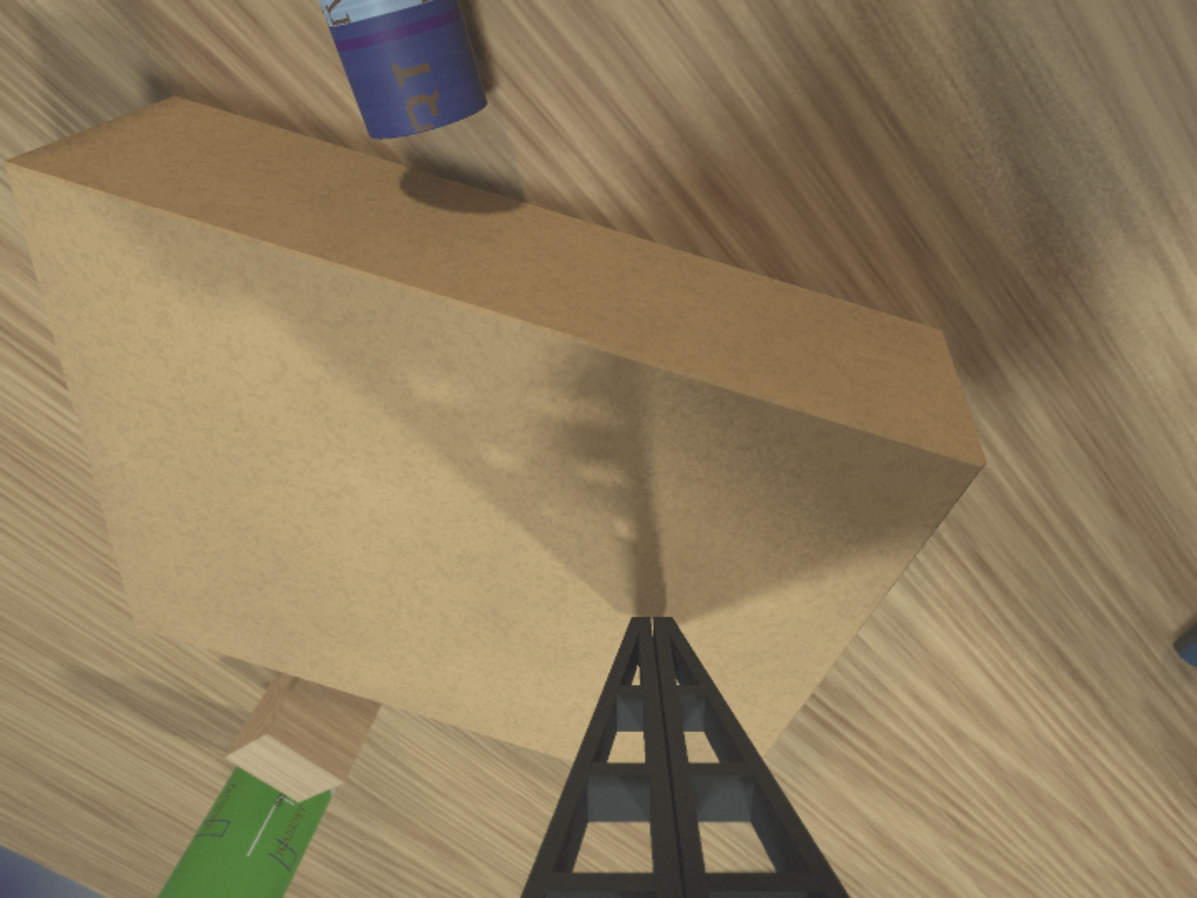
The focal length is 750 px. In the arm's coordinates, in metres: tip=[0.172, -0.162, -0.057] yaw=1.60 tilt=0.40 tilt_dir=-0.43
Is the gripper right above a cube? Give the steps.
Cube: pixel (303, 735)
Spot straight below the gripper: (654, 614)
Offset right in the image ≈ -0.141 m
Offset up in the image ≈ -0.129 m
Image right, in the arm's axes = (cos(yaw), sin(yaw)) = (cos(1.60), sin(1.60)) = (-0.029, 1.000)
Image up, in the arm's axes = (-sin(yaw), cos(yaw)) = (-1.000, -0.029)
Move = offset right × image right + offset up × image up = -0.141 × (-0.029, 1.000) + (-0.129) × (-1.000, -0.029) = (0.133, -0.137) m
New position = tip + move = (0.172, -0.162) + (0.133, -0.137) = (0.305, -0.299) m
Length of the move = √(0.133² + (-0.137)²) = 0.191 m
Lined up (within 0.02 m)? 0.191 ≥ 0.02, so no
